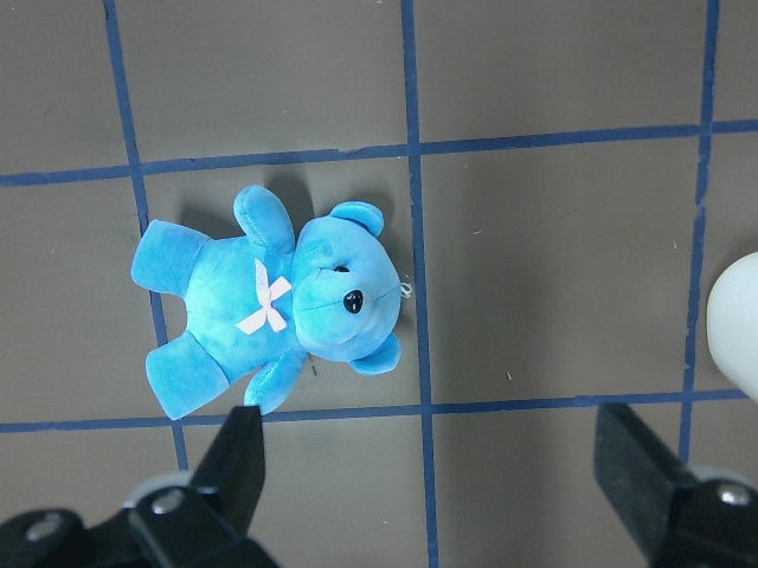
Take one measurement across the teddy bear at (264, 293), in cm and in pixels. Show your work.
Real size ≈ 15.6 cm
Edge pixels: (238, 194), (290, 391)
Size in pixels = √((290 - 238)² + (391 - 194)²) = 204 px
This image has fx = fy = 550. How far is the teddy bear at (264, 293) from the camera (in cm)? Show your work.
Distance = focal length × real size / size in pixels = 550 × 15.6 / 204 = 42.1 cm
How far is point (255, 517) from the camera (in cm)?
51.4
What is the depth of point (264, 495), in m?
0.511
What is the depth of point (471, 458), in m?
0.498
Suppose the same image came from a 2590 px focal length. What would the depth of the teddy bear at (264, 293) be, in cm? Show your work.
Distance = focal length × real size / size in pixels = 2590 × 15.6 / 204 = 198.1 cm
